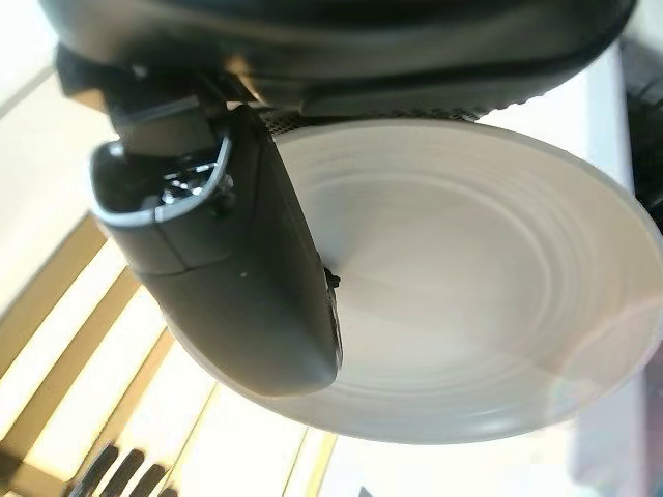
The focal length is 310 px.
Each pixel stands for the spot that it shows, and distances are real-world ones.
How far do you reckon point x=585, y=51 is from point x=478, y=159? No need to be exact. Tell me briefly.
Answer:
The distance is about 43 mm.
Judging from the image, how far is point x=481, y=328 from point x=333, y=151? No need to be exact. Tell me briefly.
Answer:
Looks like 114 mm.
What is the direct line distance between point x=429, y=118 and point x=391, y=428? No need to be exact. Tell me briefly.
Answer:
The distance is about 180 mm.
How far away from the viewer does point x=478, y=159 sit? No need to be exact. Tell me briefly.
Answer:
It's 92 mm away.
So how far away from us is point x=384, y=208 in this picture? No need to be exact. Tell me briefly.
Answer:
That's 118 mm.
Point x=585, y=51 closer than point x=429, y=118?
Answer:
yes
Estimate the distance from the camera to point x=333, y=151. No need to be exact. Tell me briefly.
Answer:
It's 96 mm away.
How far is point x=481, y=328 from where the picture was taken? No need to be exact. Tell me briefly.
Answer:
Roughly 152 mm from the viewpoint.
